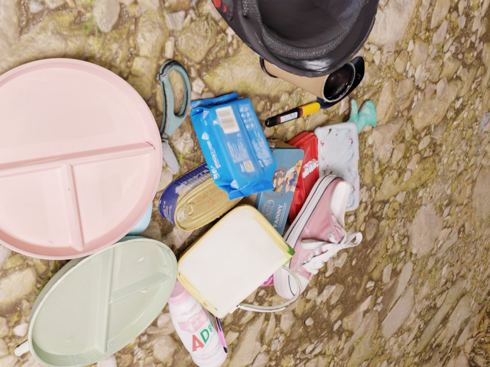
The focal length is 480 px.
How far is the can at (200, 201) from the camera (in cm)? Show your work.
Edge pixels: (158, 209), (241, 198)
True size ≈ 12.8 cm
Size in the image = sqrt((241 - 158)^2 + (209 - 198)^2) = 84 px
Depth = focal length * true size / size in the image = 480 * 12.8 / 84 = 73.1 cm
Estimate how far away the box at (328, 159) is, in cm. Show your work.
Edge pixels: (346, 121), (346, 211)
True size ≈ 17.1 cm
Size in the image = 211 - 121 = 90 px
Depth = focal length * true size / size in the image = 480 * 17.1 / 90 = 91.2 cm
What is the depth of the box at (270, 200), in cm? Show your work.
Edge pixels: (301, 148), (271, 224)
True size ≈ 13.9 cm
Size in the image = sqrt((301 - 271)^2 + (224 - 148)^2) = 82 px
Depth = focal length * true size / size in the image = 480 * 13.9 / 82 = 81.4 cm
